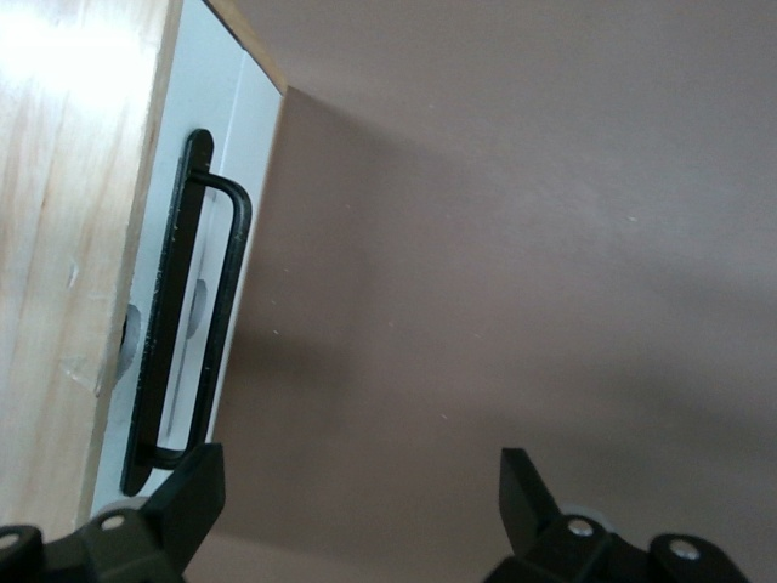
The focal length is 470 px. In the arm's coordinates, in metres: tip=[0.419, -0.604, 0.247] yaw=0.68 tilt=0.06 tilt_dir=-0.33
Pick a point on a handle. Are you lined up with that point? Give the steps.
Handle: at (143, 456)
Where the gripper would land: (372, 329)
Offset right in the image ≈ -0.119 m
Offset up in the image ≈ -0.030 m
Image right, in the arm's axes = (cos(yaw), sin(yaw)) = (cos(0.68), sin(0.68)) = (0.778, 0.629)
Image up, in the arm's axes = (-sin(yaw), cos(yaw)) = (-0.629, 0.778)
Move = offset right × image right + offset up × image up = -0.119 × (0.778, 0.629) + (-0.030) × (-0.629, 0.778) = (-0.074, -0.098) m
New position = tip + move = (0.419, -0.604) + (-0.074, -0.098) = (0.345, -0.702) m
Distance to move = √((-0.074)² + (-0.098)²) = 0.123 m
Lined up (within 0.02 m)? 0.123 ≥ 0.02, so no
